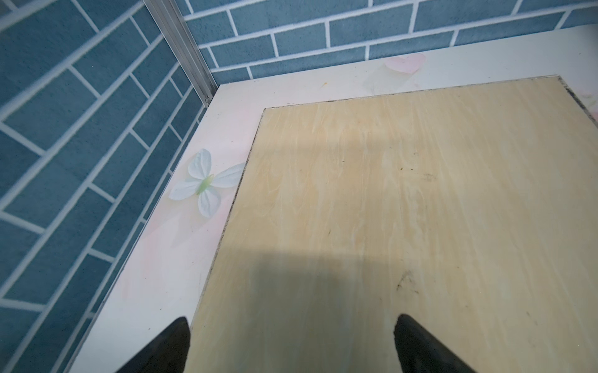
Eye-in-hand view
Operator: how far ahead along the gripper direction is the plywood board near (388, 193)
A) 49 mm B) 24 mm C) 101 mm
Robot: C
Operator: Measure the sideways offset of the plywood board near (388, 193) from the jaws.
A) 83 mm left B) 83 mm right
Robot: B
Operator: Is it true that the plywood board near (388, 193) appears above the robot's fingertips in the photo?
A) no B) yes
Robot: B
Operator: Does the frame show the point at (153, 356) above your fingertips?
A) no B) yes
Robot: A
